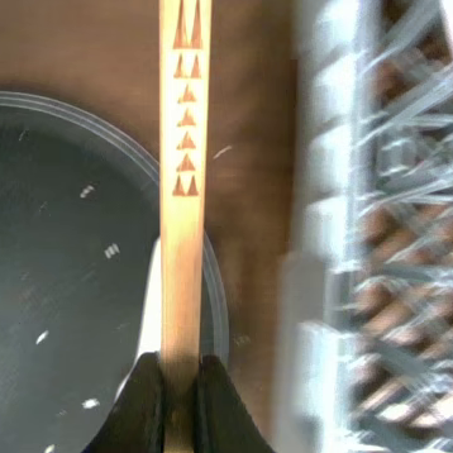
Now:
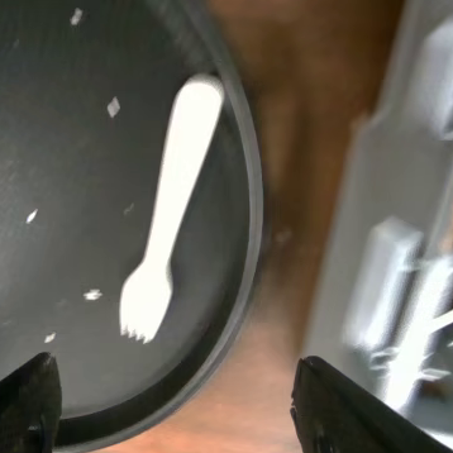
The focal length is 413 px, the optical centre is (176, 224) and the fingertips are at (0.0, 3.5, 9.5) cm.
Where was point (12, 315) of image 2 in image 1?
[15, 429]
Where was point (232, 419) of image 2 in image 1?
out of view
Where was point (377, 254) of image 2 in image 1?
[304, 342]
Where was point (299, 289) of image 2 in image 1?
[260, 382]
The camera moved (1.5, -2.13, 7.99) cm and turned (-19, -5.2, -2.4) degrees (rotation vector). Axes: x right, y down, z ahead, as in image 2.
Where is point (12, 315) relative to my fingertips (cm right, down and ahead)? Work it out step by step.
In image 1: (15, 429)
Lens distortion: small
With the camera's turn undone = (15, 429) rotated by (19, 5.2, 2.4) degrees = (65, 269)
Shift in x = 65 - 12 = 53 px
Pixels from centre = 65 - 176 = -111 px
Depth = (focal length * move right - pixels from centre * move ahead) / shift = (413 * 1.5 - (-111) * 7.99) / 53 = (619.5 - (-886.89)) / 53 = 1506.39 / 53 = 28.4 cm
Right of the camera ≈ -11.5 cm
Down from the camera ≈ 6.3 cm
From the fingertips = (right, down, depth) - fingertips = (-11.5, 6.3, 28.4) - (0.0, 3.5, 9.5) = (-11.5, 2.8, 18.9) cm
Would closing now pinch that exact spot? no
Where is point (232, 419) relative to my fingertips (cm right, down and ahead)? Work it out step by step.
In image 1: out of view, so can't triangulate
Depth ≈ 28.1 cm
Right of the camera = (x - centre x) * depth / focal length = (232 - 176) * 28.1 / 413 = 3.8 cm
Down from the camera = (y - centre y) * depth / focal length = (419 - 224) * 28.1 / 413 = 13.3 cm
From the fingertips = (right, down, depth) - fingertips = (3.8, 13.3, 28.1) - (0.0, 3.5, 9.5) = (3.8, 9.8, 18.6) cm
Would closing now pinch that exact spot? no
